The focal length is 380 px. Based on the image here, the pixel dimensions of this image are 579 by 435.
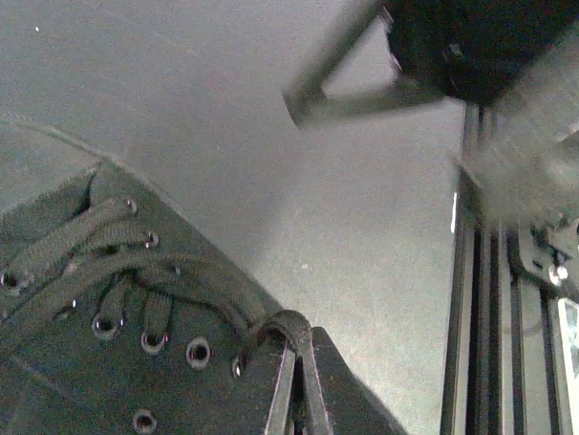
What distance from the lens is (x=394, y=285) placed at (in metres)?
0.24

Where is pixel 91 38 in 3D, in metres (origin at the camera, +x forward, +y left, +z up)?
(0.236, 0.125, 0.113)

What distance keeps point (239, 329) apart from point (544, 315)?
0.26 m

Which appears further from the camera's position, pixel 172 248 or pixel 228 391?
pixel 172 248

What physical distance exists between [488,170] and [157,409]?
0.12 m

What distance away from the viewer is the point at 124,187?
0.16 meters

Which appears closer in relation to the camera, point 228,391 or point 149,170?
point 228,391

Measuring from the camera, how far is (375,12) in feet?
0.43

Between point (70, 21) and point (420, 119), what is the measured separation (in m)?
0.28

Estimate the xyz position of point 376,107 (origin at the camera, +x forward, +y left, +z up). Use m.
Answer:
(0.148, -0.035, 0.044)

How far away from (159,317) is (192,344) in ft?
0.05

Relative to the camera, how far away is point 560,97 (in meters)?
0.07

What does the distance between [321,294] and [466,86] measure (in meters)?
0.13

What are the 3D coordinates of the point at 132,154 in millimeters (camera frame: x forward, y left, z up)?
(209, 87, 35)

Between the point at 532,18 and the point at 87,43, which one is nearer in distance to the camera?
the point at 532,18

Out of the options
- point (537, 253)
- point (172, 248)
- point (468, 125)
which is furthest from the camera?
point (468, 125)

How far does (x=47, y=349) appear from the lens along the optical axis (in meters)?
0.12

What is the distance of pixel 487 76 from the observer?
146 mm

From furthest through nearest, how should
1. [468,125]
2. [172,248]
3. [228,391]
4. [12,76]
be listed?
[468,125] → [12,76] → [172,248] → [228,391]

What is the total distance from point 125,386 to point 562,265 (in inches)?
12.95

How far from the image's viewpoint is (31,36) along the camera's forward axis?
220 mm

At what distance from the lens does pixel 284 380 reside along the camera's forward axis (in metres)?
0.07

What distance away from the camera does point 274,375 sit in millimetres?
67
